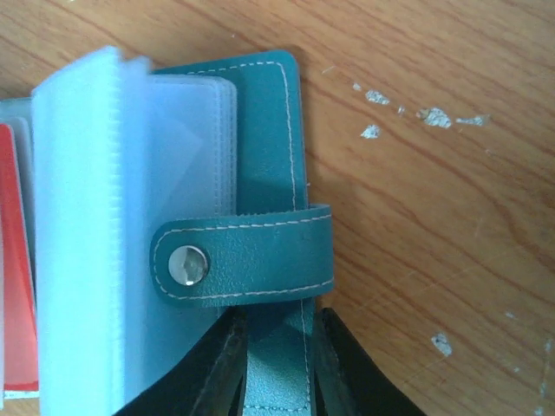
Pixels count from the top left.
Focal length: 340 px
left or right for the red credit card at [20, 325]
left
